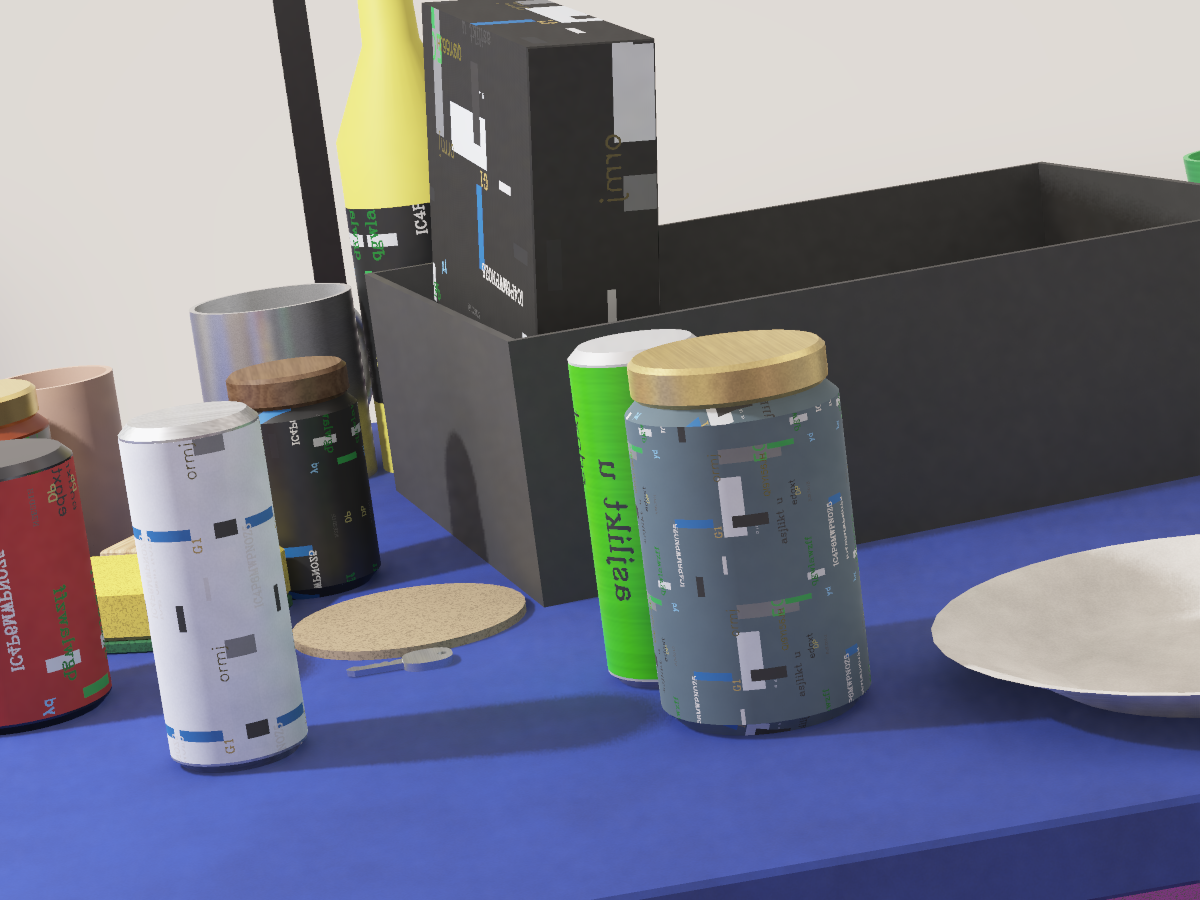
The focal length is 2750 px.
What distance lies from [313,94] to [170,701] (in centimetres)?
273.0

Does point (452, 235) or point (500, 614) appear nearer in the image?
point (500, 614)

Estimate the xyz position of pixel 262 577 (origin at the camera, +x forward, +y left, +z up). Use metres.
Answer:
(1.028, 0.126, -0.048)

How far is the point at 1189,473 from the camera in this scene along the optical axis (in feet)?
4.257

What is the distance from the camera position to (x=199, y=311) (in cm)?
154.8

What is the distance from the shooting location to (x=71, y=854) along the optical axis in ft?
3.172

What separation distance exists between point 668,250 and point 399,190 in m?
0.152

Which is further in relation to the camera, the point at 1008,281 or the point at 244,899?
the point at 1008,281

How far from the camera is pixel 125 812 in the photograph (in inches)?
39.59

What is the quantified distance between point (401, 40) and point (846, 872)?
2.469ft

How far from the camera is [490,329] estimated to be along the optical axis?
1.230m

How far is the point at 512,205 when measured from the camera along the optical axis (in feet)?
4.207

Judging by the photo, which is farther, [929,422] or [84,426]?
[84,426]

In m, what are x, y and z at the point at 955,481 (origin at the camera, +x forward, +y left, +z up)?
(1.263, -0.163, -0.014)

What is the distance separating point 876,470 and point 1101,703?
11.88 inches

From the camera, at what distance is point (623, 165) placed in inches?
49.53

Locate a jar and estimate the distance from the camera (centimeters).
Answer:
(314, 471), 126.8 centimeters

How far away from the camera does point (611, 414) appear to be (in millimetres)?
1048

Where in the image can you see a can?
(213,585)
